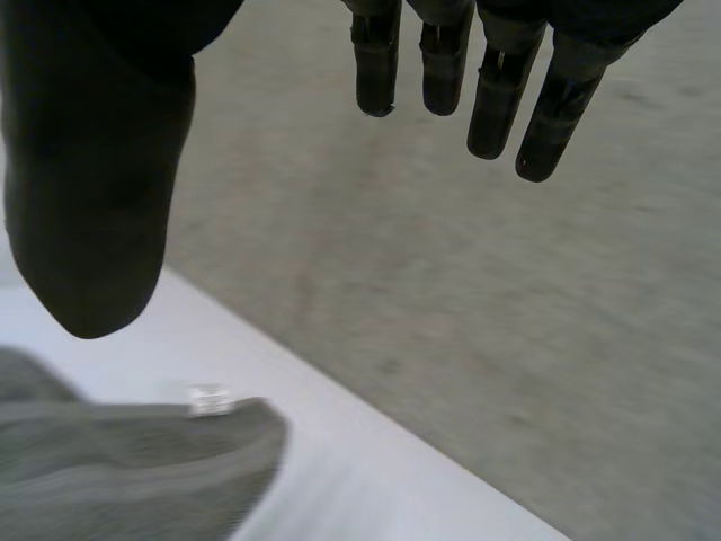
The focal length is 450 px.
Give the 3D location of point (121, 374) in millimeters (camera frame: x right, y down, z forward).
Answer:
(-267, 122, 499)

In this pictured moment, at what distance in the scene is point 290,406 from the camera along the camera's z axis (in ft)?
1.984

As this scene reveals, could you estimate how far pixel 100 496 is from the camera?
33.1 centimetres

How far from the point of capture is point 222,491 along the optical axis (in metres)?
0.383

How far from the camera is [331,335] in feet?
2.376

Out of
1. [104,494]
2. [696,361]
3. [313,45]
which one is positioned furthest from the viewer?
[313,45]

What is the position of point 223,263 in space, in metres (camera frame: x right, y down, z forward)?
(-0.234, -0.006, 0.781)

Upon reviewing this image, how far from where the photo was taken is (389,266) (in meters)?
0.688

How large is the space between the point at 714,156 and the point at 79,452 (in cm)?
75.4

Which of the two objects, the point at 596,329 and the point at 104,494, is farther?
the point at 596,329

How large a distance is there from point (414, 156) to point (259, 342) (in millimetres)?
384

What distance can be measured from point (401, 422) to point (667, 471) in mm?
361

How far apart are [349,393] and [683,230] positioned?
1.698 feet

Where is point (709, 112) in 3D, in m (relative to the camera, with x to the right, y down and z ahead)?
(0.438, -0.192, 0.546)

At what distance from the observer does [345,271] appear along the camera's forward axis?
71.1cm

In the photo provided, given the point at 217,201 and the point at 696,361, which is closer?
the point at 696,361

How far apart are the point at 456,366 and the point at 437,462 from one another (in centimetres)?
14.1

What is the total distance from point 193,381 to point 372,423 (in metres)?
0.267

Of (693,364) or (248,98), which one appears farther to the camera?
(248,98)

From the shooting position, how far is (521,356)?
2.082 feet

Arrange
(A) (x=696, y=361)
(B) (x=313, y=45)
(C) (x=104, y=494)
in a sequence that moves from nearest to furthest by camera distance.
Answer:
(C) (x=104, y=494)
(A) (x=696, y=361)
(B) (x=313, y=45)

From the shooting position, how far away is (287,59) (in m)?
0.721

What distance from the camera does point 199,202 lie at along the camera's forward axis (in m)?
0.789
